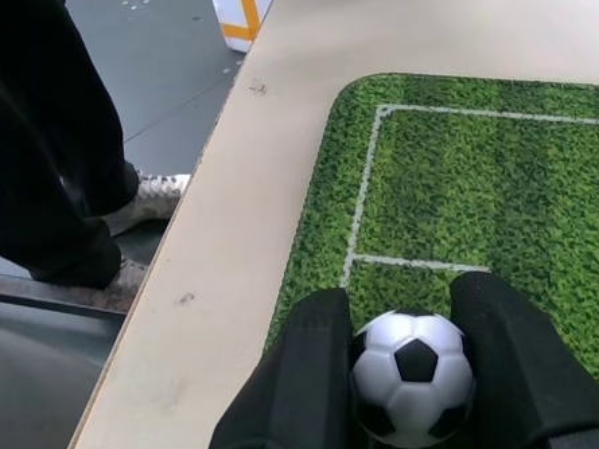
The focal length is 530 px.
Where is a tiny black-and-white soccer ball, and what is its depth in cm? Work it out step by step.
Position in the image: (411, 377)
Endpoints: (413, 312), (413, 448)
Size in pixels = 448 - 312 = 136 px
Real size ≈ 2.0 cm
Depth = focal length * real size / size in pixels = 530 * 2.0 / 136 = 7.8 cm
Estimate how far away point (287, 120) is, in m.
0.14
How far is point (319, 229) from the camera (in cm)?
12.1
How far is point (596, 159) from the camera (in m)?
0.13
